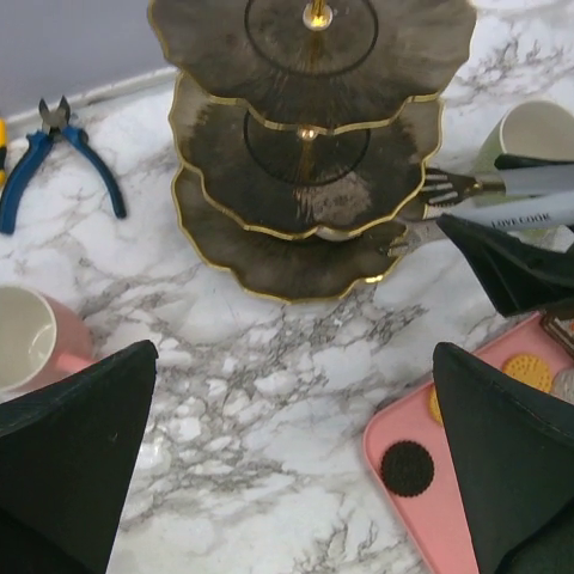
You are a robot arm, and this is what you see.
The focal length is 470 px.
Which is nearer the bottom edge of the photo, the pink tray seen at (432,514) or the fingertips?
The pink tray seen at (432,514) is closer to the bottom edge than the fingertips.
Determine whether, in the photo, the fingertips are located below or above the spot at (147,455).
The fingertips appear above the spot at (147,455) in the photo.
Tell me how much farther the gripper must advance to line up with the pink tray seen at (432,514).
Projected onto the approach axis, the distance from the fingertips to the pink tray seen at (432,514) comes to 36 mm.
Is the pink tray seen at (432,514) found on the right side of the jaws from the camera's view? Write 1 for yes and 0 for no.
1
